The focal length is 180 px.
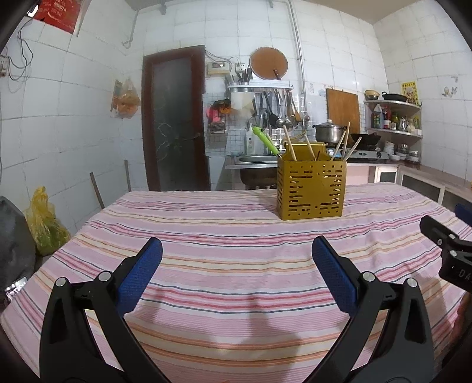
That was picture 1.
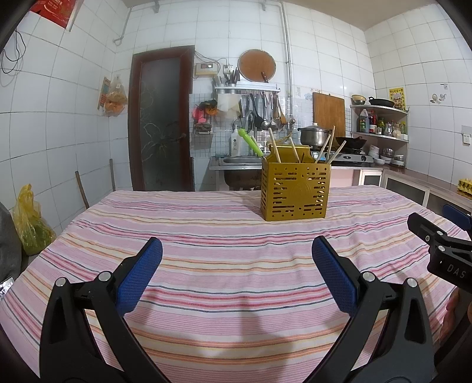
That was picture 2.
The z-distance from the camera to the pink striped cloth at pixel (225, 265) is 0.250m.
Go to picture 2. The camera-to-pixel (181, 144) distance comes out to 1.616m.
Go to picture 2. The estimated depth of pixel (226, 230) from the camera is 0.349m.
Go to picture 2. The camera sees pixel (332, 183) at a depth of 1.301m.
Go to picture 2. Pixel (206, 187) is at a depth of 1.737m.
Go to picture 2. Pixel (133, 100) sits 1.441m from the camera.
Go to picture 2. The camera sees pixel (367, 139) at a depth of 1.733m.
